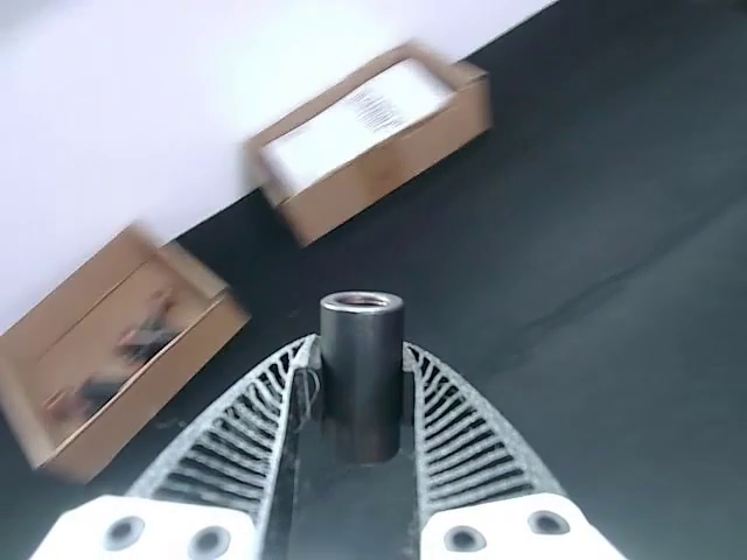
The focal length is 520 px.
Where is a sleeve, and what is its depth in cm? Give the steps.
Pixel: (363, 373)
Opposite edges: (361, 292), (361, 463)
Size in pixels = 463 − 292 = 171 px
True size ≈ 4.0 cm
Distance from the camera = focal length × true size ÷ size in pixels = 520 × 4.0 ÷ 171 = 12.2 cm
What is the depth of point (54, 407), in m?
0.399
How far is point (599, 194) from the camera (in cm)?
38.9
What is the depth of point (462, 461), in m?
0.092
